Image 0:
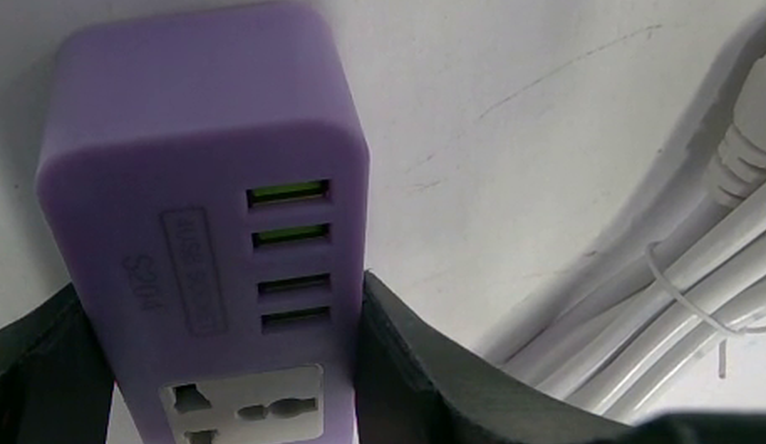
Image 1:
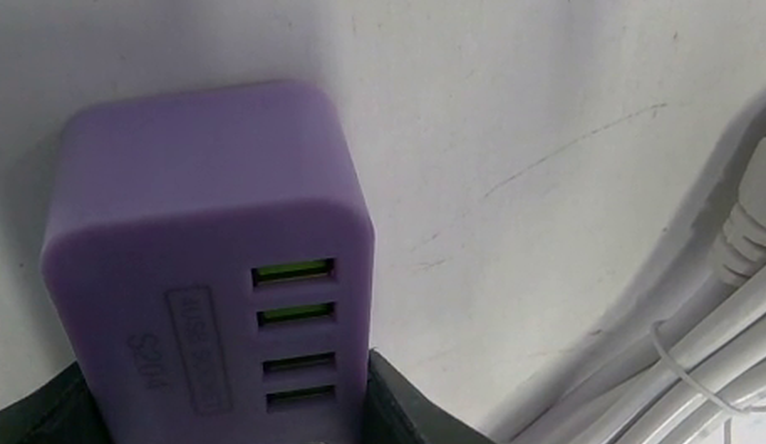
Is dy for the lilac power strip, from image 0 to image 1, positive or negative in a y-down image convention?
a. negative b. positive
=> b.
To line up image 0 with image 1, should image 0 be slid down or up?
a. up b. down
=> b.
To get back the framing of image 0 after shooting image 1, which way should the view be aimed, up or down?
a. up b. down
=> b.
